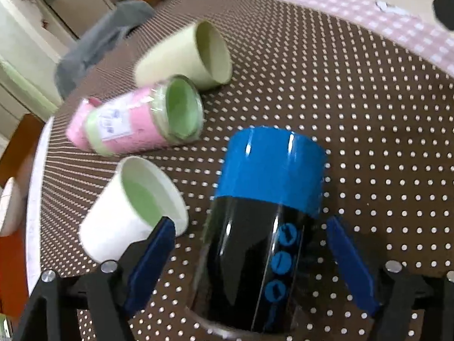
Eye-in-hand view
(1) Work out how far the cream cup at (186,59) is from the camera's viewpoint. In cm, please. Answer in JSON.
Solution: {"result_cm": 20.6}
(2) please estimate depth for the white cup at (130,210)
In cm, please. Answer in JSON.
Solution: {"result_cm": 13.3}
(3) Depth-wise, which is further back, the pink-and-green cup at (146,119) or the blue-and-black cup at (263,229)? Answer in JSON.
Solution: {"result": "pink-and-green cup"}
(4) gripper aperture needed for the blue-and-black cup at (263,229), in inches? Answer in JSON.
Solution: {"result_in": 2.1}
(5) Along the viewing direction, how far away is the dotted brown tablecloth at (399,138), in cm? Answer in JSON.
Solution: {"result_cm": 15.6}
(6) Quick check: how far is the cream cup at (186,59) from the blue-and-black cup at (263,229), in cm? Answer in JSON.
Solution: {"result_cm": 17.7}
